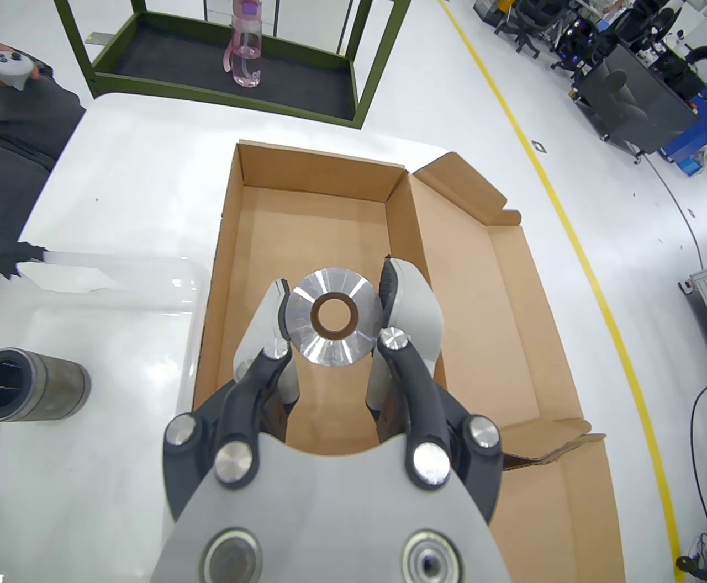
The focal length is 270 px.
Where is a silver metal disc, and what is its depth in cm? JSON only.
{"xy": [308, 345], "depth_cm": 11.0}
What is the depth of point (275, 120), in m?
0.419
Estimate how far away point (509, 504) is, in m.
0.226
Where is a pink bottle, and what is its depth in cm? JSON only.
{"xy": [242, 44], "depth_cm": 62.9}
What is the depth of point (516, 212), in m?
0.433
